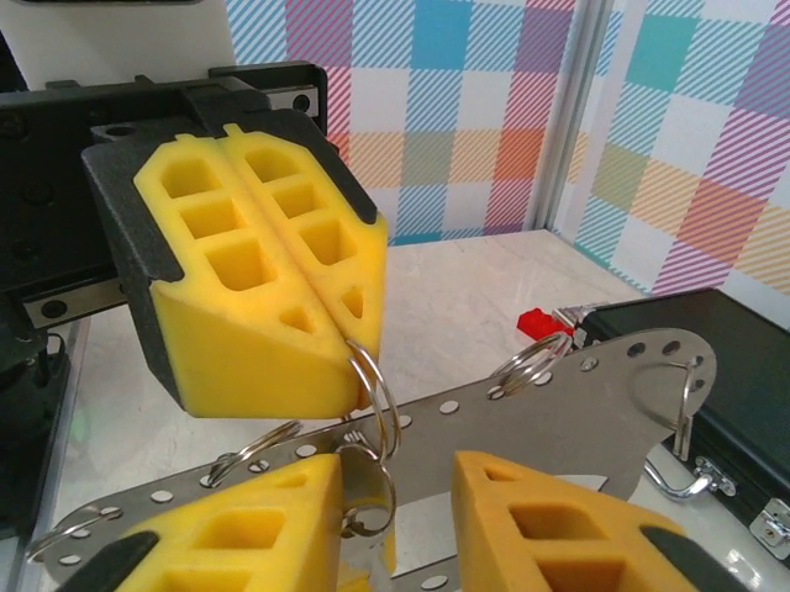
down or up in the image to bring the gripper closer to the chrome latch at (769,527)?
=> down
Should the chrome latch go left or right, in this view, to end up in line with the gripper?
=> left
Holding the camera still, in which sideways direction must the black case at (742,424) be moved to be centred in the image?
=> left
